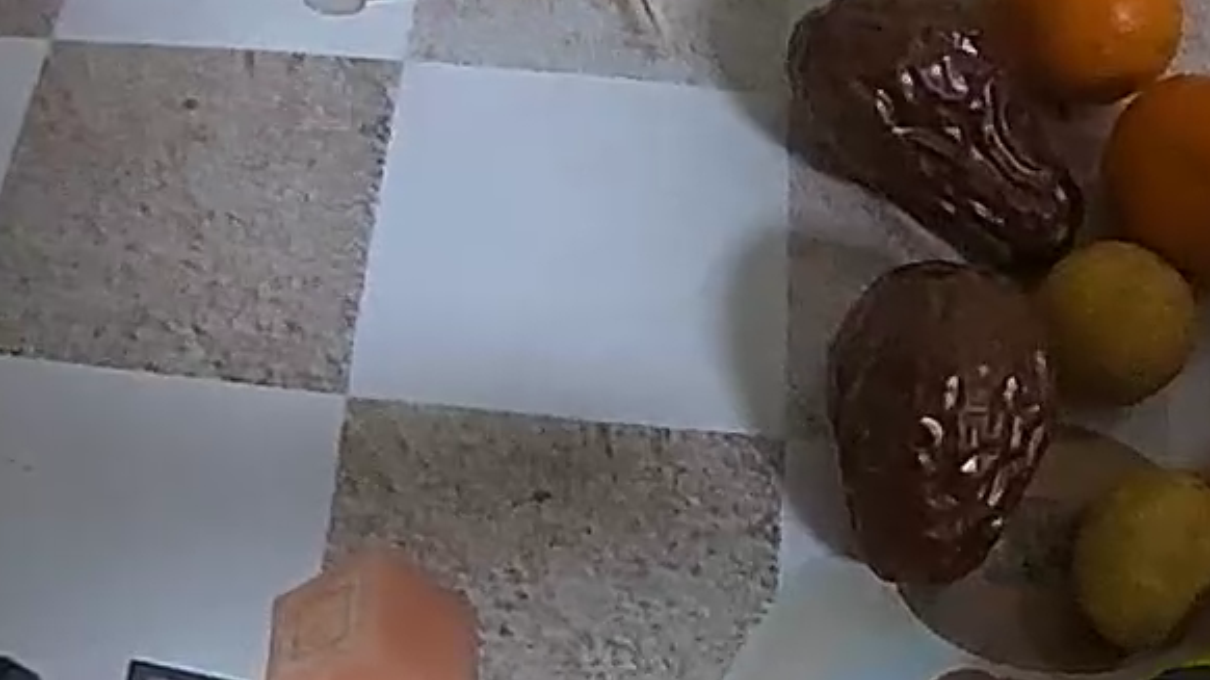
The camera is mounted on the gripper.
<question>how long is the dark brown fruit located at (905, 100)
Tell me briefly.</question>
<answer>Somewhere around 55 millimetres.</answer>
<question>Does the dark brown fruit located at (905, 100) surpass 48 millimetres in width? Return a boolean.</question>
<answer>False</answer>
